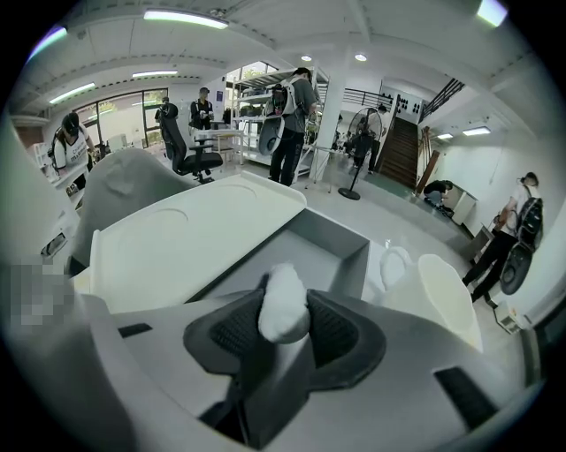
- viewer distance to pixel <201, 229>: 125 mm
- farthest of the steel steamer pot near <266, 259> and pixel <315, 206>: not found
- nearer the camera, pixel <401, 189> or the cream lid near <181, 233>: the cream lid near <181, 233>
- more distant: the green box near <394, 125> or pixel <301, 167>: not in view
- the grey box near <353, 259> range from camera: 180 mm
